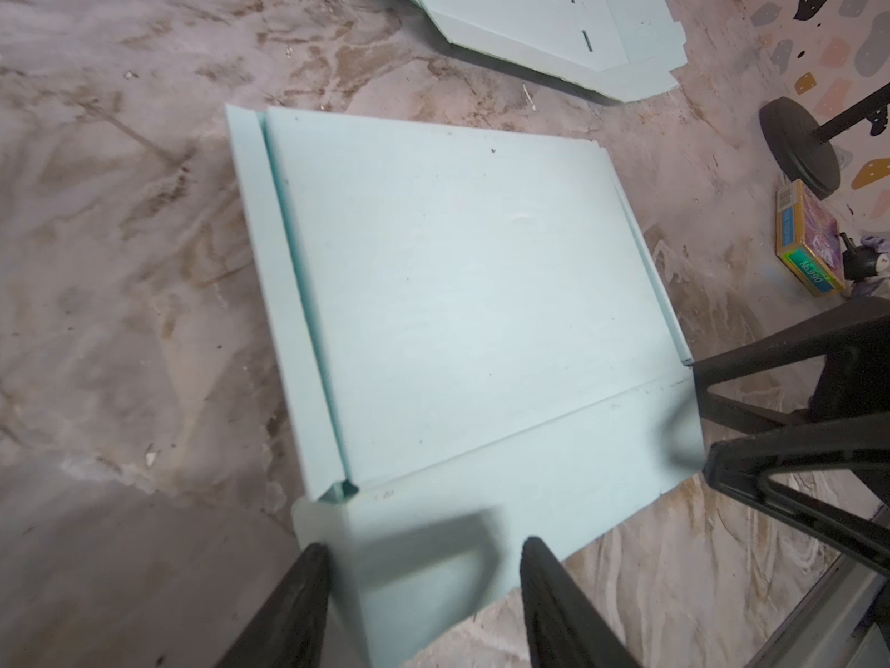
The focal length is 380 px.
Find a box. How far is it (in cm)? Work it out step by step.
Position in the image: (807, 228)
Edge pixels: (800, 181), (813, 292)
Apparent size = sqrt((813 - 800)^2 + (292 - 181)^2) = 112 px
Physical size: about 9.9 cm
Distance from the camera = focal length * physical size / apparent size = 380 * 9.9 / 112 = 33.6 cm
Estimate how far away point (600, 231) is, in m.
0.159
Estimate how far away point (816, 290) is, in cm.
32.8
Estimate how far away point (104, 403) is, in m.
0.106
